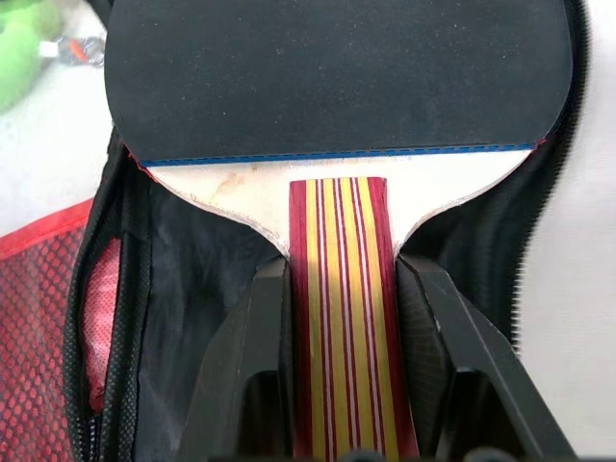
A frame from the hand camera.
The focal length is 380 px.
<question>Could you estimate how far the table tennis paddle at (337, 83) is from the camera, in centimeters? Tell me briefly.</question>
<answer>11.2 cm.</answer>
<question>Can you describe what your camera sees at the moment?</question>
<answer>I see a paddle with a dark rubber face and a red and yellow striped handle, held between my dark gripper fingers. It is above an open black fabric case with a zip, on a pale surface. There is red mesh on the left and something bright green in the upper left corner.</answer>
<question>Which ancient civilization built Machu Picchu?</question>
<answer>The Inca</answer>
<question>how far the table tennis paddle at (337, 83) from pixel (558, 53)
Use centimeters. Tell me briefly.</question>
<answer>Best guess: 6.7 cm.</answer>
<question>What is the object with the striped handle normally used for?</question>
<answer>Hitting a ball in table tennis</answer>
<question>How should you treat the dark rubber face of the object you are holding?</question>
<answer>Avoid scratching or pressing on it</answer>
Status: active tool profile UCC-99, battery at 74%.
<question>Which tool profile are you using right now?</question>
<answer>I am using tool profile UCC-99.</answer>
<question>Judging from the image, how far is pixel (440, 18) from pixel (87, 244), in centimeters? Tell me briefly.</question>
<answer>Around 15.0 cm.</answer>
